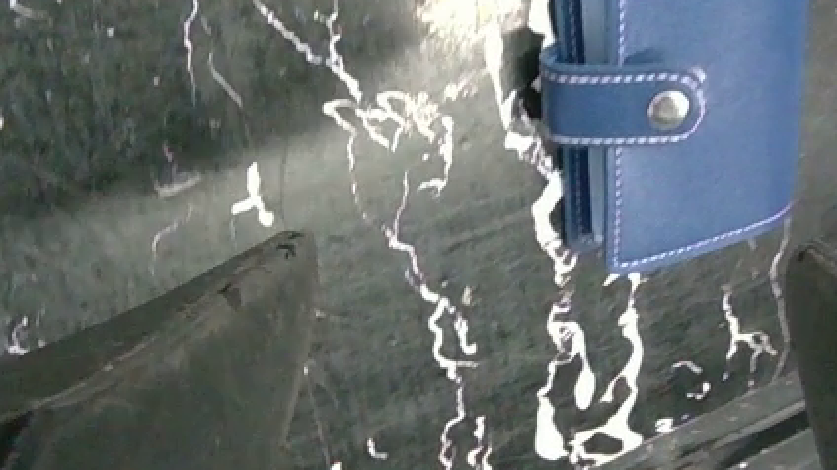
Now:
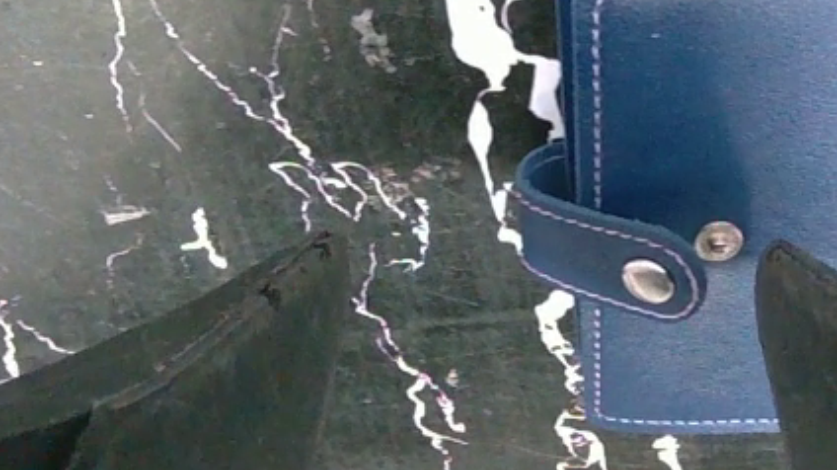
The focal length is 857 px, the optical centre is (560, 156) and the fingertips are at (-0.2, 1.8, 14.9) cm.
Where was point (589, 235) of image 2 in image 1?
[618, 87]
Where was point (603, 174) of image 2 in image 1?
[625, 36]
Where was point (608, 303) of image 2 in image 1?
[632, 143]
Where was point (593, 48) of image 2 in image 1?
out of view
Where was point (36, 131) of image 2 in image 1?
[96, 106]
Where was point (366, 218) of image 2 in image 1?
[401, 146]
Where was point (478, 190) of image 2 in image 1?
[491, 102]
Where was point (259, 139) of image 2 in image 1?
[316, 82]
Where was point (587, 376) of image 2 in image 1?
[609, 229]
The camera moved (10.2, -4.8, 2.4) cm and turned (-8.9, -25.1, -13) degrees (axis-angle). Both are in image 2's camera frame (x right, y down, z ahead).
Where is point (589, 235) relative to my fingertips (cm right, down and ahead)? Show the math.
Match in image 1: (618, 87)
Lens distortion: small
Corrected for the turn = (618, 87) rotated by (8.9, 25.1, 13) degrees = (1074, -6)
Disparity in x = 1074 - 589 = 485 px
Pixels from centre = 1074 - 560 = 514 px
Depth = (focal length * move right - pixels from centre * move ahead) / disparity = (857 * 10.2 - 514 * 2.4) / 485 = (8741.4 - 1233.6) / 485 = 7507.8 / 485 = 15.5 cm
Right of the camera = (x - centre x) * depth / focal length = (589 - 560) * 15.5 / 857 = 0.5 cm
Down from the camera = (y - centre y) * depth / focal length = (235 - 156) * 15.5 / 857 = 1.4 cm
Offset = (right, down, depth) - fingertips = (0.5, 1.4, 15.5) - (-0.2, 1.8, 14.9) = (0.7, -0.4, 0.6) cm
Between the fingers? maybe
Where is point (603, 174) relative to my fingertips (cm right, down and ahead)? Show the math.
Match in image 1: (625, 36)
Lens distortion: small
Corrected for the turn = (625, 36) rotated by (8.9, 25.1, 13) degrees = (1102, -65)
Disparity in x = 1102 - 603 = 499 px
Pixels from centre = 1102 - 560 = 542 px
Depth = (focal length * move right - pixels from centre * move ahead) / disparity = (857 * 10.2 - 542 * 2.4) / 499 = (8741.4 - 1300.8) / 499 = 7440.6 / 499 = 14.9 cm
Right of the camera = (x - centre x) * depth / focal length = (603 - 560) * 14.9 / 857 = 0.7 cm
Down from the camera = (y - centre y) * depth / focal length = (174 - 156) * 14.9 / 857 = 0.3 cm
Offset = (right, down, depth) - fingertips = (0.7, 0.3, 14.9) - (-0.2, 1.8, 14.9) = (0.9, -1.5, 0.0) cm
Between the fingers? maybe
